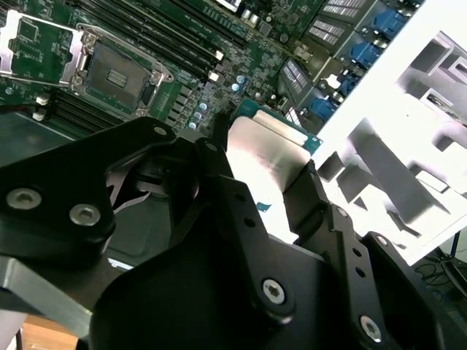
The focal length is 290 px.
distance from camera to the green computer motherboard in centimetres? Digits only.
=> 29.2
